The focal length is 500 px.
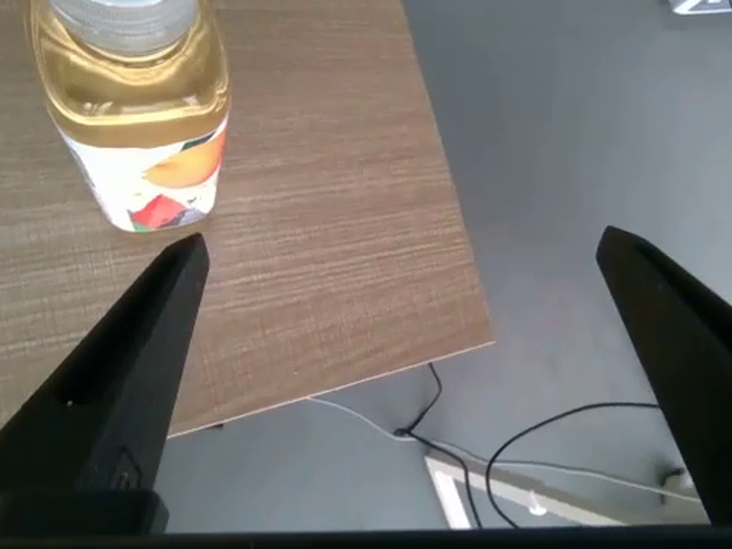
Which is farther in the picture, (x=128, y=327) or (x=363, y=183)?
(x=363, y=183)

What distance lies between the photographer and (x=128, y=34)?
14.0 cm

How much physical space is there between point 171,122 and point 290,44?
196mm

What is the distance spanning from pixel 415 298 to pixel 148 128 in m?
0.212

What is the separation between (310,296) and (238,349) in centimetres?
5.5

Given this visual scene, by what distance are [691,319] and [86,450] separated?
10.0cm

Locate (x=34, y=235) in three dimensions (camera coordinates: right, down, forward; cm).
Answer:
(-17.8, -2.1, 26.4)

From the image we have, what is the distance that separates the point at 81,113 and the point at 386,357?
0.224 m

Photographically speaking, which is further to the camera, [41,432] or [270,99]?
[270,99]

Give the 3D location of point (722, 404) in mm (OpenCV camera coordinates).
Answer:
(58, 21, 81)

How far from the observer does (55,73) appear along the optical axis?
14.9cm

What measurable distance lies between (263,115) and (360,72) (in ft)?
0.266

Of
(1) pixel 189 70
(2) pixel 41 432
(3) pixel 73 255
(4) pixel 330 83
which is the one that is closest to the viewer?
(2) pixel 41 432

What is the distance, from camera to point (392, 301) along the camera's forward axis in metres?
0.332

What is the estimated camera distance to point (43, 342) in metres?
0.257

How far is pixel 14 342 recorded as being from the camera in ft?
0.829

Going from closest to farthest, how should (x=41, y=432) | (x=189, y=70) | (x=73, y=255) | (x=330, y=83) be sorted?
(x=41, y=432), (x=189, y=70), (x=73, y=255), (x=330, y=83)

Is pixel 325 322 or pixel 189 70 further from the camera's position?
pixel 325 322

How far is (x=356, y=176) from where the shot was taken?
33.9 cm

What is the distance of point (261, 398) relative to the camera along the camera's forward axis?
29.2 cm

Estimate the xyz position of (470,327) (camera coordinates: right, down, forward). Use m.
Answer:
(0.074, 0.037, 0.349)

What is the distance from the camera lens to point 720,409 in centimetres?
8.2

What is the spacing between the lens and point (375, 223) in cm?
33.8
